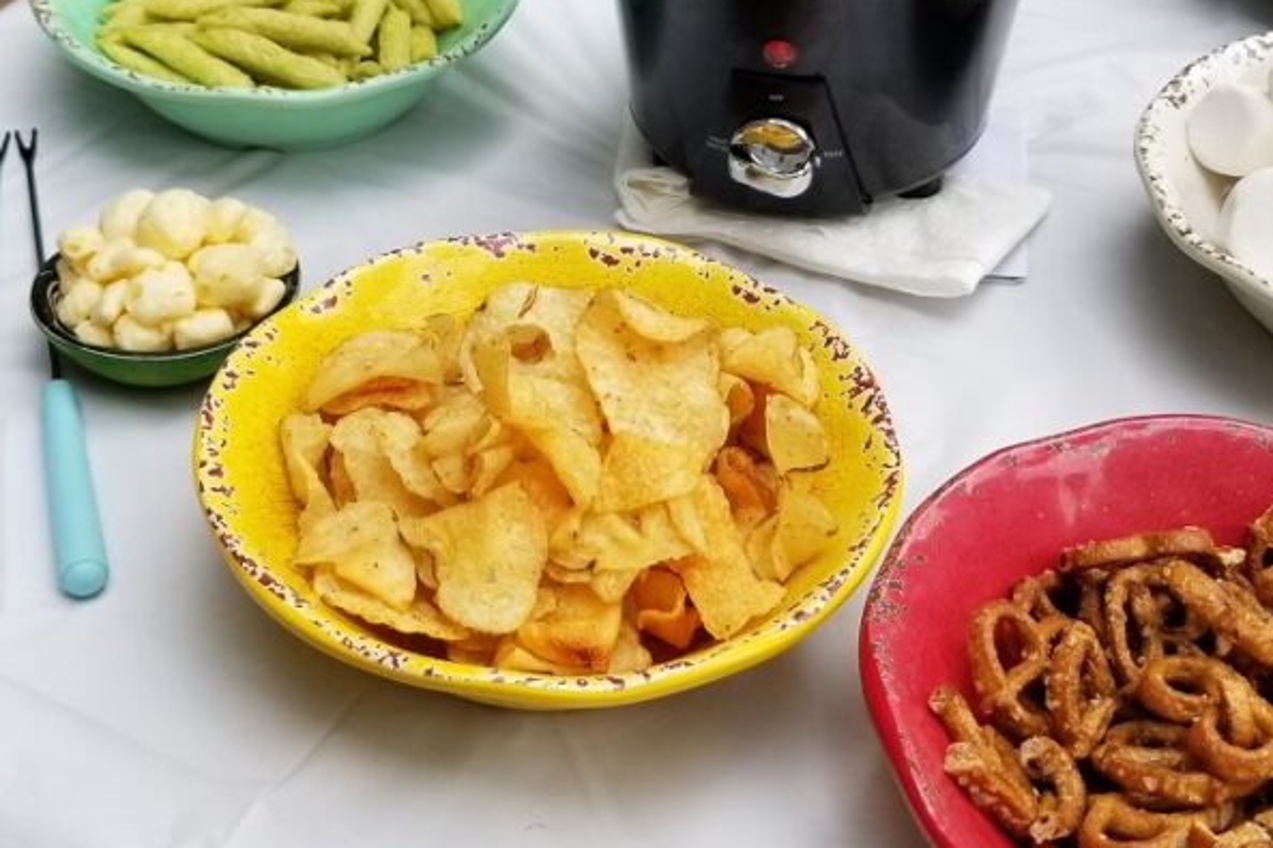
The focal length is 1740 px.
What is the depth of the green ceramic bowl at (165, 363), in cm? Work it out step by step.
Edge pixels: (30, 288), (296, 299)
True size ≈ 8.5 cm
Size in pixels = √((296 - 30)² + (299 - 288)²) = 266 px
Depth = focal length × true size / size in pixels = 1740 × 8.5 / 266 = 55.6 cm
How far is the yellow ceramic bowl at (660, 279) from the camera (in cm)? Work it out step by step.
Edge pixels: (190, 462), (902, 462)
True size ≈ 19.6 cm
Size in pixels = 902 - 190 = 712 px
Depth = focal length × true size / size in pixels = 1740 × 19.6 / 712 = 47.9 cm
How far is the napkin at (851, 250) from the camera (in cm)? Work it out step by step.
Edge pixels: (615, 218), (1049, 201)
True size ≈ 15.5 cm
Size in pixels = √((1049 - 615)² + (218 - 201)²) = 434 px
Depth = focal length × true size / size in pixels = 1740 × 15.5 / 434 = 62.1 cm
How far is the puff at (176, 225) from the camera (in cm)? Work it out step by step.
Edge pixels: (134, 229), (209, 229)
True size ≈ 2.3 cm
Size in pixels = 209 - 134 = 75 px
Depth = focal length × true size / size in pixels = 1740 × 2.3 / 75 = 53.4 cm
